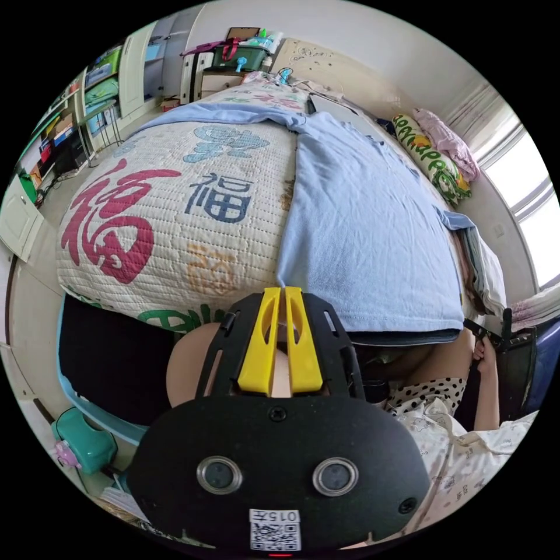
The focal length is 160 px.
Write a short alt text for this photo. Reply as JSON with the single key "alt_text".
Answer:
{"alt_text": "Fisheye view of a bedroom, with a gripper reaching toward a light blue garment spread on a quilted bed cover."}
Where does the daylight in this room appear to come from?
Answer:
The window on the right
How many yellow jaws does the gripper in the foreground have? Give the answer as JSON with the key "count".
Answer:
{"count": 2}
What's the depth of the blue long sleeve located at x=361, y=222 in this frame?
Answer:
approximately 32.3 centimeters
Between point x=352, y=324 and point x=374, y=261, which is nearer the lens?
Answer:
point x=352, y=324
